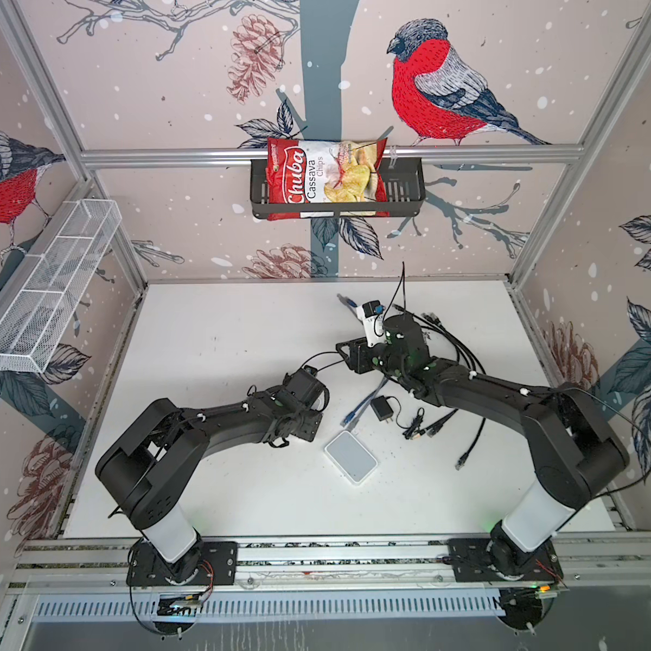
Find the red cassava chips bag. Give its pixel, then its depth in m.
(298, 170), 0.907 m
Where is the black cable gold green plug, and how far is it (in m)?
(427, 317), 1.142 m
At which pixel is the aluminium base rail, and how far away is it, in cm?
(645, 560), 75.8 cm
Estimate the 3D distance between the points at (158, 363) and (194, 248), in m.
0.368
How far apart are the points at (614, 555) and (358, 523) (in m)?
0.496
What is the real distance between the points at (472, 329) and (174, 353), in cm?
83.6
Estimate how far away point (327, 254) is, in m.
1.240
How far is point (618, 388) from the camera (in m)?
0.871
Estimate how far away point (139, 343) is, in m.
1.110
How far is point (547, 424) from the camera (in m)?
0.476
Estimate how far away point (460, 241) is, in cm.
120.9
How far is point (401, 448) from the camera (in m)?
0.893
